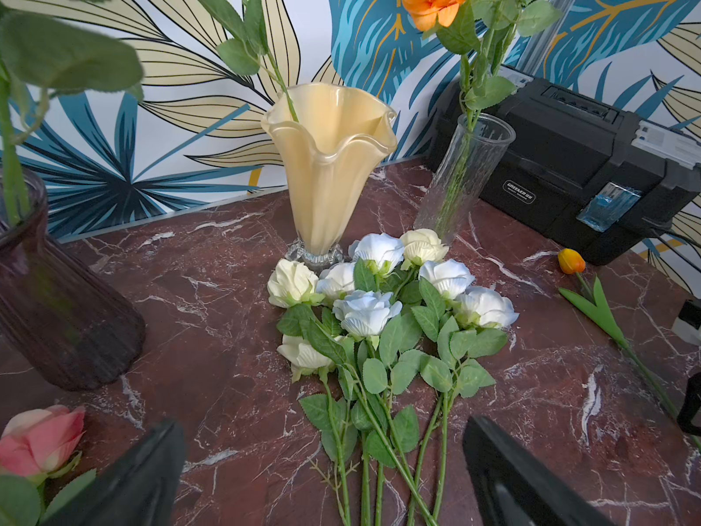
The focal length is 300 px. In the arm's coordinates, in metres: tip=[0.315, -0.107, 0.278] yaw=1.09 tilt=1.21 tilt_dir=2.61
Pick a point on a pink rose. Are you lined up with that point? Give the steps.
Pink rose: at (33, 448)
Where the gripper would land if lowered vertically: (289, 507)
Offset right in the image ≈ -0.230 m
Offset up in the image ≈ 0.034 m
Image right, in the arm's axes = (cos(yaw), sin(yaw)) = (cos(1.09), sin(1.09)) = (0.462, 0.887)
Image up, in the arm's axes = (-sin(yaw), cos(yaw)) = (-0.887, 0.462)
Move = offset right × image right + offset up × image up = -0.230 × (0.462, 0.887) + 0.034 × (-0.887, 0.462) = (-0.136, -0.188) m
New position = tip + move = (0.315, -0.107) + (-0.136, -0.188) = (0.179, -0.295) m
Distance to move = √((-0.136)² + (-0.188)²) = 0.232 m
Lined up (within 0.02 m)? 0.232 ≥ 0.02, so no
